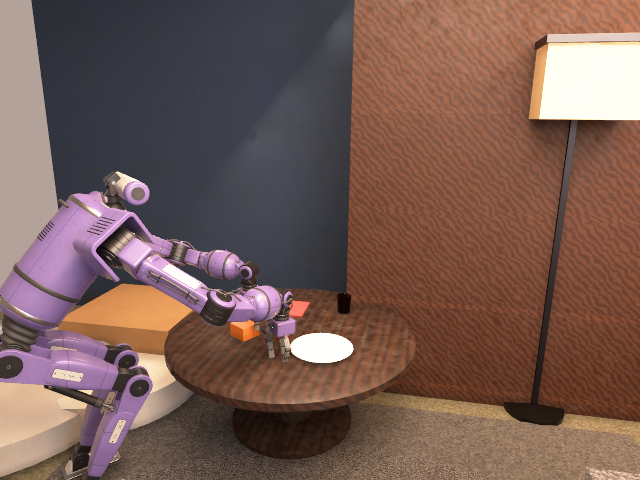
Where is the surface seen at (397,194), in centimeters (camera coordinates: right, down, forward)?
(36.4, -21.4, 221.5)

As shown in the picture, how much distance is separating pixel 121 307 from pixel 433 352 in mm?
1767

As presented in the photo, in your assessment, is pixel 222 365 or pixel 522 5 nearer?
pixel 222 365

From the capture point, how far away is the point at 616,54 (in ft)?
5.760

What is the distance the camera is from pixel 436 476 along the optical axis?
1884 mm

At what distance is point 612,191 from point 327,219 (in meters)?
1.576

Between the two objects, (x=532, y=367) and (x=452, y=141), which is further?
(x=532, y=367)

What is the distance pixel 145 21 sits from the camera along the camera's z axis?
2.949 meters

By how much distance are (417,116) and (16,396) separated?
84.32 inches

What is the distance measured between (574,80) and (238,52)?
1906 mm

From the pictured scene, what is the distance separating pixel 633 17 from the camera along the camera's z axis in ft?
6.130

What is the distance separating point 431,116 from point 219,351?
1366mm

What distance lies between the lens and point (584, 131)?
2000 mm

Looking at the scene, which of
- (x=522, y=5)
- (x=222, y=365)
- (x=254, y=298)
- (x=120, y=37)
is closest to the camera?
(x=254, y=298)

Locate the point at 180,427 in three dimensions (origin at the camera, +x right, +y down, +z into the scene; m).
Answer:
(-0.641, 0.861, 2.163)

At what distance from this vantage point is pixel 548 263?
2161 millimetres

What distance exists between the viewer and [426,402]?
7.865 ft

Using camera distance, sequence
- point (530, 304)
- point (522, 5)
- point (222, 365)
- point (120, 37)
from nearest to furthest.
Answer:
point (222, 365), point (522, 5), point (530, 304), point (120, 37)

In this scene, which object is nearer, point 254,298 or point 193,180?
point 254,298

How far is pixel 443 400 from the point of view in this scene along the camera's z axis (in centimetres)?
241.6

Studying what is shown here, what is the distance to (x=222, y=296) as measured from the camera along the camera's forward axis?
58.75 inches

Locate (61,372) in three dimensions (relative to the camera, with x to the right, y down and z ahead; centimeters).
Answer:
(-84.3, 43.2, 153.7)

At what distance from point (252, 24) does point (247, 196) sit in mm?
1046
